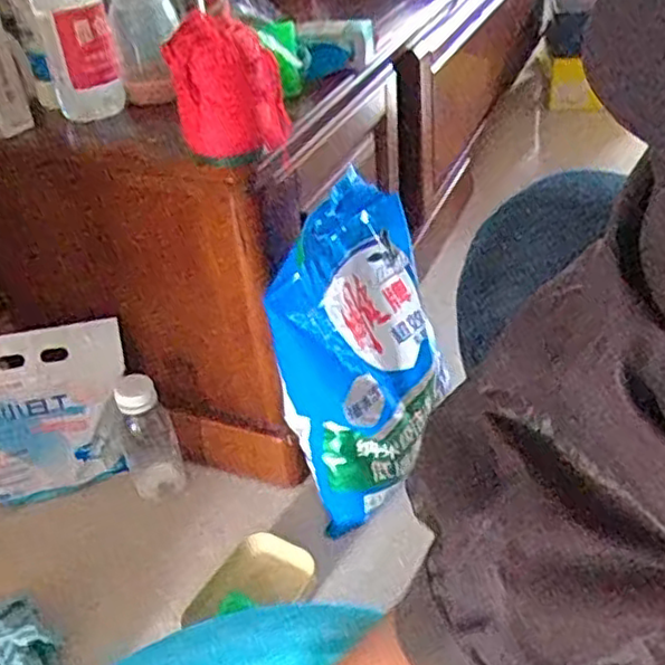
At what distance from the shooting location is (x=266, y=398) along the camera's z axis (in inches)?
31.87

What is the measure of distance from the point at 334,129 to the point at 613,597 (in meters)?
0.573

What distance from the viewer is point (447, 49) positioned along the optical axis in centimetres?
111.3

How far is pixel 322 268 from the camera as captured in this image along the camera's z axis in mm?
704

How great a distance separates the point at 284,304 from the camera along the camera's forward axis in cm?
66.4

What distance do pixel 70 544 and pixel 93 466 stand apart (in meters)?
0.089

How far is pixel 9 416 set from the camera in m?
0.813

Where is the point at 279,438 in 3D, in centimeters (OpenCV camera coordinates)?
(-5.6, 11.3, 80.4)

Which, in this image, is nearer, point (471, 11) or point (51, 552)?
point (51, 552)

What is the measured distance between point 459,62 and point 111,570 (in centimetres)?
89.2

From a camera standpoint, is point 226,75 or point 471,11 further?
point 471,11

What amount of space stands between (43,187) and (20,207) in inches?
1.99

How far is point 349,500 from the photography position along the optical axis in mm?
769

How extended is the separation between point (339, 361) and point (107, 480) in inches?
13.29

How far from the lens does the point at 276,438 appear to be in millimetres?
806

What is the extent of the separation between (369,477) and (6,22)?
58.0 cm

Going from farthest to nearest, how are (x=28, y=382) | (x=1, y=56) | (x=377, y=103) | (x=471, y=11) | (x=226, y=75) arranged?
(x=471, y=11) → (x=377, y=103) → (x=28, y=382) → (x=1, y=56) → (x=226, y=75)

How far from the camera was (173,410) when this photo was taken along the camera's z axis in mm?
841

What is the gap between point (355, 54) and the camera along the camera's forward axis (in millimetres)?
792

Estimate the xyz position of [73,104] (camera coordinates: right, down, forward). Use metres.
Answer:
(-0.265, -0.233, 0.762)

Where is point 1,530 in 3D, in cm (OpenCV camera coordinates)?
(-36.6, 21.9, 83.7)

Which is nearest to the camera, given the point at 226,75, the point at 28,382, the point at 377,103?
the point at 226,75

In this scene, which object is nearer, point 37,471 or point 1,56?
point 1,56
